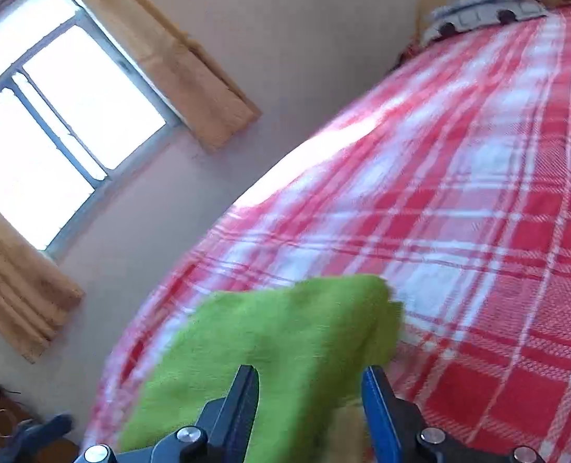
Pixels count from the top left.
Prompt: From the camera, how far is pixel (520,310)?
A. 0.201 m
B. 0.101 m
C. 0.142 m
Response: C. 0.142 m

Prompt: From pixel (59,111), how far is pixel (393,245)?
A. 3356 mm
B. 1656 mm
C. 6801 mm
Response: B. 1656 mm

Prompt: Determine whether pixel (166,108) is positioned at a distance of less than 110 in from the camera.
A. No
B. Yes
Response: B. Yes

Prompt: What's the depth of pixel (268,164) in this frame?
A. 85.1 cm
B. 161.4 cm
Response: B. 161.4 cm

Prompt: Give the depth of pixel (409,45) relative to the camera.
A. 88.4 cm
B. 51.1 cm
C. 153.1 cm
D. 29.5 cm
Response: C. 153.1 cm

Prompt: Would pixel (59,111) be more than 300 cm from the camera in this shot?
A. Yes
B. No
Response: B. No

